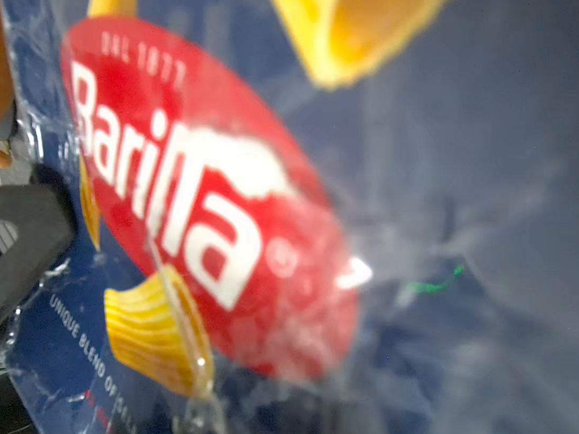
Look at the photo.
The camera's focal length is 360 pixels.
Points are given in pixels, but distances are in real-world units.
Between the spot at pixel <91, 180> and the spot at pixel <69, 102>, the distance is 1.7 centimetres.
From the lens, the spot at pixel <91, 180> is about 8.7 centimetres away.
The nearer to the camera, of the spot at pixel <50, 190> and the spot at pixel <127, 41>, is the spot at pixel <127, 41>.
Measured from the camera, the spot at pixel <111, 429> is 8.9 centimetres away.
